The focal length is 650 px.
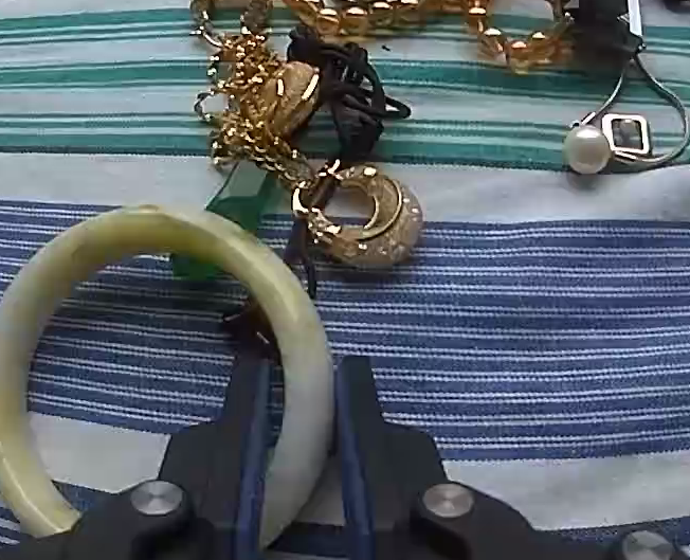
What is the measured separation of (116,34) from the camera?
0.161m

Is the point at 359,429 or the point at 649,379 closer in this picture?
the point at 359,429

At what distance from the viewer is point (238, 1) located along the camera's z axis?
0.160 meters

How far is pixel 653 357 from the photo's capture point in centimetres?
12.3

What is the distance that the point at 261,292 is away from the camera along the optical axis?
4.74 inches

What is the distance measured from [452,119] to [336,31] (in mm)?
37

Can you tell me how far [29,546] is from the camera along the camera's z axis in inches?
2.98

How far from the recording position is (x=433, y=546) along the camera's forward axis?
8.0cm

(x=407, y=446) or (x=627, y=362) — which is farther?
(x=627, y=362)

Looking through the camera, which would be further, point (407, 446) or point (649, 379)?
point (649, 379)

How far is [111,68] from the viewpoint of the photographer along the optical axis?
0.514 feet

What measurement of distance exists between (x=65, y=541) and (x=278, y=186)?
8.7cm

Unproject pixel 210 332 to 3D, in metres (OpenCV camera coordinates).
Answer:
(-0.028, 0.011, 0.132)

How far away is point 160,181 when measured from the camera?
0.144 meters

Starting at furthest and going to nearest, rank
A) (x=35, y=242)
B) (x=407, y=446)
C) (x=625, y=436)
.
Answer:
(x=35, y=242) → (x=625, y=436) → (x=407, y=446)

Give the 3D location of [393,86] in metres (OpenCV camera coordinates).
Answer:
(0.012, -0.046, 0.149)

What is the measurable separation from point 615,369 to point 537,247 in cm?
3.1

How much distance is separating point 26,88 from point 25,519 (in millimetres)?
113

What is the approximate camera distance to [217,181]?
143 mm

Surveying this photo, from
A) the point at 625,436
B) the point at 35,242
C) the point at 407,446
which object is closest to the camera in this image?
the point at 407,446

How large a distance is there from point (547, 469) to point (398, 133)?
0.261ft

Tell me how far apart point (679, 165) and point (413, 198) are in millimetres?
65

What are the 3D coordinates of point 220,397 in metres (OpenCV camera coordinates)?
(-0.024, 0.024, 0.127)
